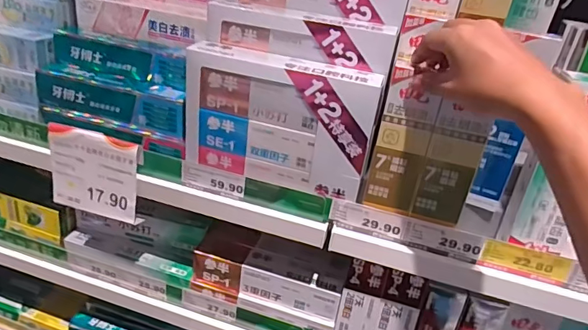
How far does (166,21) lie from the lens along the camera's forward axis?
0.627m

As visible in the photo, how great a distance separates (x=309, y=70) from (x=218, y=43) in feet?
0.430

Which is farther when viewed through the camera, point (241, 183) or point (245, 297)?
point (245, 297)

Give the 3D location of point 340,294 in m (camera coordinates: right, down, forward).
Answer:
(0.065, 0.182, 0.635)

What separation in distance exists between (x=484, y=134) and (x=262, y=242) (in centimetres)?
37.7

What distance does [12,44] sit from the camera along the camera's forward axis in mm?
622

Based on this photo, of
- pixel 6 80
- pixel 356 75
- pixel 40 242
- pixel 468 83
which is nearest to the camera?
pixel 468 83

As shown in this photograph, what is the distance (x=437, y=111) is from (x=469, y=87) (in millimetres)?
91

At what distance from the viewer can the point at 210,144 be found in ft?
1.878

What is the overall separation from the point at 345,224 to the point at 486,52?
0.880 ft

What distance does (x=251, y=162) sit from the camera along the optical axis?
0.567m

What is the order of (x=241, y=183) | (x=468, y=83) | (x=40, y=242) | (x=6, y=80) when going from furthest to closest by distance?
(x=40, y=242) > (x=6, y=80) > (x=241, y=183) > (x=468, y=83)

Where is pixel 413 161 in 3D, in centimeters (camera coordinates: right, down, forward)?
(13.5, -0.4, 51.5)

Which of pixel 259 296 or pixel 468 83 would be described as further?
pixel 259 296

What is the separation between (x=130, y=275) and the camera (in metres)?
0.727

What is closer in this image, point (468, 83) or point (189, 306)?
point (468, 83)

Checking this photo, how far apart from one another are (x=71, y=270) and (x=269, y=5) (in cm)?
54.6

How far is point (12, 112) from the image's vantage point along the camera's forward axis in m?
0.673

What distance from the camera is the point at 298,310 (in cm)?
66.3

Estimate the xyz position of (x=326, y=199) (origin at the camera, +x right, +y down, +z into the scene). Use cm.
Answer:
(4.0, 4.3, 55.9)

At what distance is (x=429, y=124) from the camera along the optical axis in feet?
1.618

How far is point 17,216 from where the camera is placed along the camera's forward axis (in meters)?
0.764

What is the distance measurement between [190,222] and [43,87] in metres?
0.295
